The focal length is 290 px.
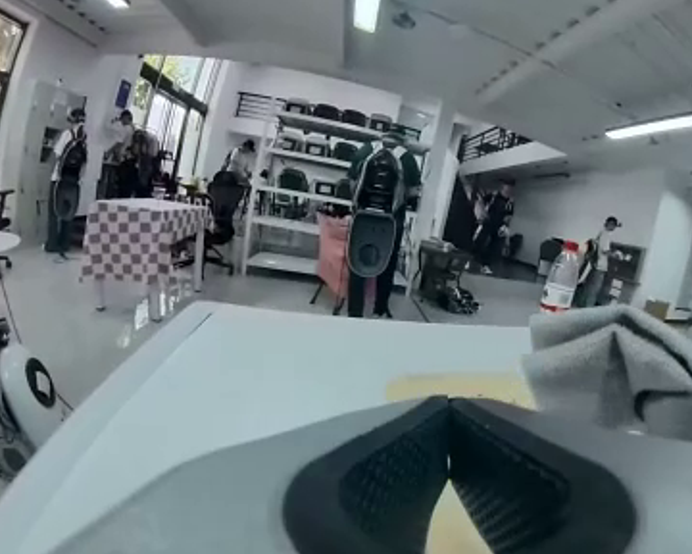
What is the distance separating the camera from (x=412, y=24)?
6.101ft

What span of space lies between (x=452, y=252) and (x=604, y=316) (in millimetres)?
3769

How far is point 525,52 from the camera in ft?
6.853

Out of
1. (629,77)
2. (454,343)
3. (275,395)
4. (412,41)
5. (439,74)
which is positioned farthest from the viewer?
(439,74)

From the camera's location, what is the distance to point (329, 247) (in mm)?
2651

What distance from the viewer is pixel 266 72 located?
5737 millimetres

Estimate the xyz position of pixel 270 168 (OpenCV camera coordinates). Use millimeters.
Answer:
(-1001, -1337, 3659)

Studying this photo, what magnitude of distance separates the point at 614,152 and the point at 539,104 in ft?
5.994

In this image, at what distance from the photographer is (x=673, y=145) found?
2.064 metres

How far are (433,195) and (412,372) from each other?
3.724m

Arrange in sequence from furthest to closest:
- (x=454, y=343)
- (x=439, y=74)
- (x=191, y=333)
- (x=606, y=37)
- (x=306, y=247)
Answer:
(x=306, y=247) → (x=439, y=74) → (x=606, y=37) → (x=454, y=343) → (x=191, y=333)

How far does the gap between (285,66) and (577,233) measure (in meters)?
5.470

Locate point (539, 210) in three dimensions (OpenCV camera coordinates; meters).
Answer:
(3.739, -1.318, 4.745)

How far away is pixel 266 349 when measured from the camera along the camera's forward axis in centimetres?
44.1

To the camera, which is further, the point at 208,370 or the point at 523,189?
the point at 523,189

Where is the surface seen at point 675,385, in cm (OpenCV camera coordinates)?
(12.2, 4.8, 6.2)

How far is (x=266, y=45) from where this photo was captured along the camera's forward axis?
10.985ft

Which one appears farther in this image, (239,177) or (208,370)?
(239,177)

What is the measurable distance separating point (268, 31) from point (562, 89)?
12.048 ft

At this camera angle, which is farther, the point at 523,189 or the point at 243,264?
the point at 523,189

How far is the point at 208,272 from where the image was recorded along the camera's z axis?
136.96 inches

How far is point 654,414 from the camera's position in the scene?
0.260 feet

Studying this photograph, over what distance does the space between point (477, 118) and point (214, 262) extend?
4.156 metres
